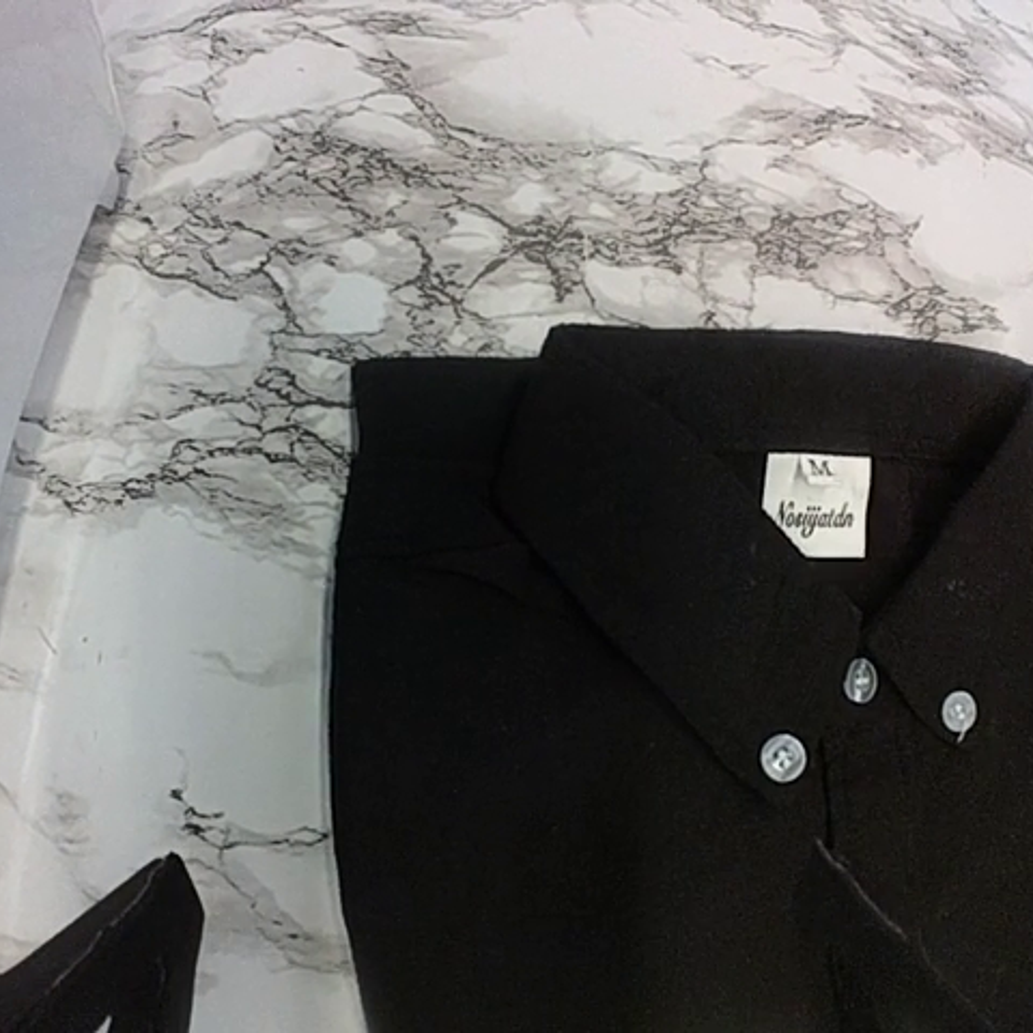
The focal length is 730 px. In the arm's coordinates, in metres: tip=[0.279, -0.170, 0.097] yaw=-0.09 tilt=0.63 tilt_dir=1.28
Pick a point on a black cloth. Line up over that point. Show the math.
Black cloth: pixel (579, 625)
Going straight down, the gripper lands at: (461, 823)
Error right in the image ≈ 0.027 m
Error up in the image ≈ 0.044 m
Image right, in the arm's axes = (cos(yaw), sin(yaw)) = (cos(-0.09), sin(-0.09)) = (0.996, -0.090)
Image up, in the arm's axes = (-sin(yaw), cos(yaw)) = (0.090, 0.996)
Move = error right * image right + error up * image up = 0.027 * (0.996, -0.090) + 0.044 * (0.090, 0.996) = (0.031, 0.041) m
Goal = tip + move = (0.279, -0.170) + (0.031, 0.041) = (0.310, -0.129) m
Length of the move = sqrt(0.031^2 + 0.041^2) = 0.051 m
Lined up before the move (within 0.02 m)? 0.051 >= 0.02, so no
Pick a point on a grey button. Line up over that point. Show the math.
Grey button: pixel (782, 754)
Going straight down, the gripper lands at: (461, 823)
Error right in the image ≈ 0.074 m
Error up in the image ≈ 0.012 m
Image right, in the arm's axes = (cos(yaw), sin(yaw)) = (cos(-0.09), sin(-0.09)) = (0.996, -0.090)
Image up, in the arm's axes = (-sin(yaw), cos(yaw)) = (0.090, 0.996)
Move = error right * image right + error up * image up = 0.074 * (0.996, -0.090) + 0.012 * (0.090, 0.996) = (0.075, 0.005) m
Goal = tip + move = (0.279, -0.170) + (0.075, 0.005) = (0.354, -0.165) m
Length of the move = sqrt(0.075^2 + 0.005^2) = 0.075 m
Lined up before the move (within 0.02 m)? 0.075 >= 0.02, so no
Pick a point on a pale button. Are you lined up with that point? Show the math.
Pale button: pixel (958, 709)
Going straight down, the gripper lands at: (461, 823)
Error right in the image ≈ 0.137 m
Error up in the image ≈ 0.015 m
Image right, in the arm's axes = (cos(yaw), sin(yaw)) = (cos(-0.09), sin(-0.09)) = (0.996, -0.090)
Image up, in the arm's axes = (-sin(yaw), cos(yaw)) = (0.090, 0.996)
Move = error right * image right + error up * image up = 0.137 * (0.996, -0.090) + 0.015 * (0.090, 0.996) = (0.138, 0.003) m
Goal = tip + move = (0.279, -0.170) + (0.138, 0.003) = (0.417, -0.167) m
Length of the move = sqrt(0.138^2 + 0.003^2) = 0.138 m
Lined up (within 0.02 m)? 0.138 >= 0.02, so no
